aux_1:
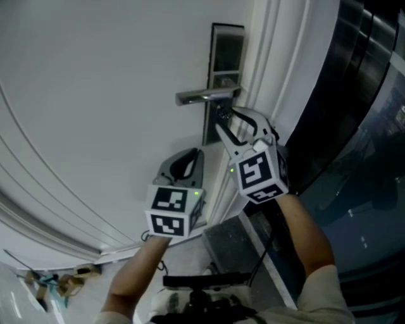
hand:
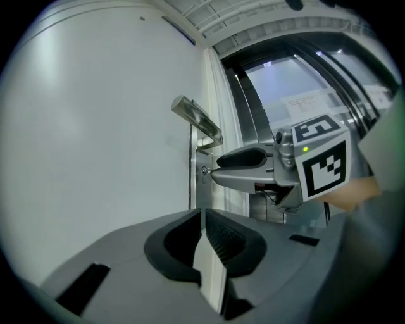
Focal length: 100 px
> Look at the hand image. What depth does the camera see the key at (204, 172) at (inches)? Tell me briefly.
Around 8 inches.
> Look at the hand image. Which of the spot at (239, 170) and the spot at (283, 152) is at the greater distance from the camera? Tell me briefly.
It's the spot at (239, 170).
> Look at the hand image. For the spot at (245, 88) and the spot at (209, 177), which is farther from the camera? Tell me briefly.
My answer is the spot at (245, 88).
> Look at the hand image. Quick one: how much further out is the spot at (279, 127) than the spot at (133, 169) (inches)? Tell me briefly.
That's about 17 inches.
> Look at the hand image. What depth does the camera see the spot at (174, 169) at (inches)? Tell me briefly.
About 6 inches from the camera.
